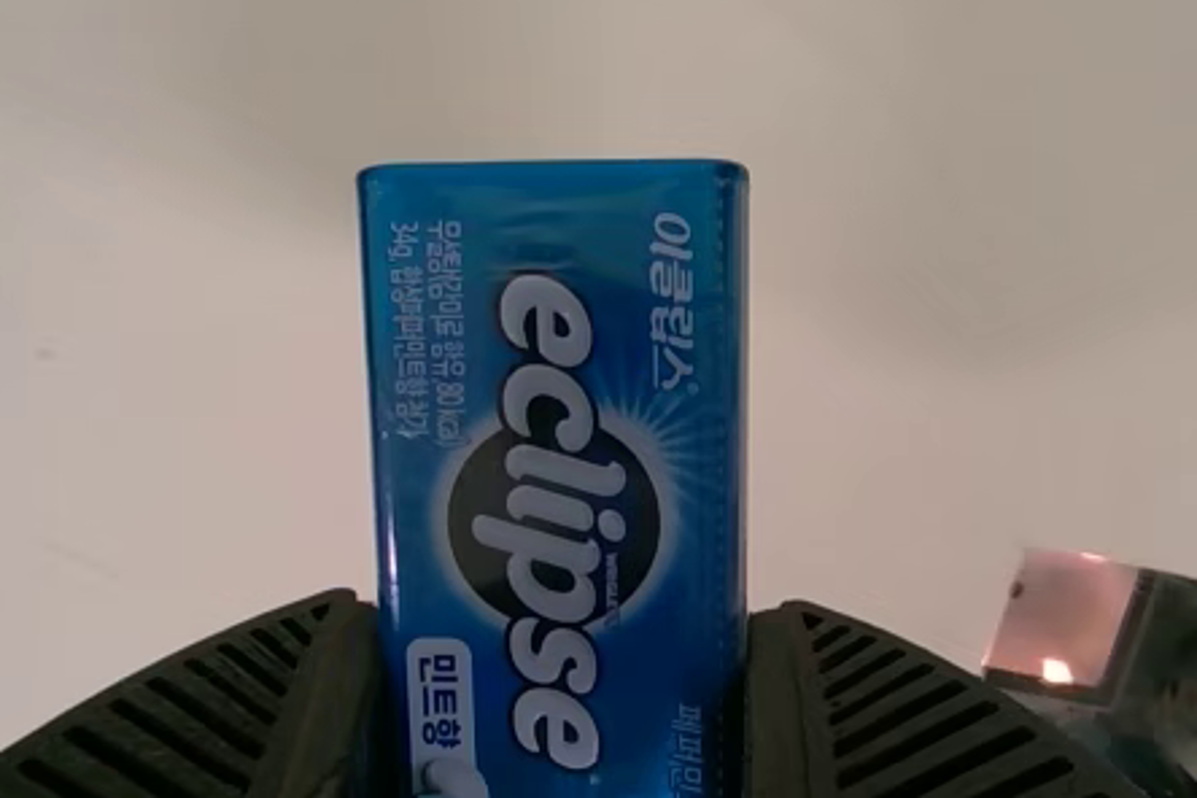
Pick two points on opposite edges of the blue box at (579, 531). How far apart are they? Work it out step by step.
Real span ≈ 3.8 cm
Endpoints: (378, 531), (742, 531)
Span in pixels = 742 − 378 = 364 px
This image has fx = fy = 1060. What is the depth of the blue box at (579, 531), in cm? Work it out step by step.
Depth = focal length × real span / span in pixels = 1060 × 3.8 / 364 = 11.1 cm
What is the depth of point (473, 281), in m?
0.103
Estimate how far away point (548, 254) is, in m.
0.103
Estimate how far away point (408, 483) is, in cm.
10.7
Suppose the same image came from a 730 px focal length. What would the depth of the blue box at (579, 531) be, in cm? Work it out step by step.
Depth = focal length × real span / span in pixels = 730 × 3.8 / 364 = 7.6 cm
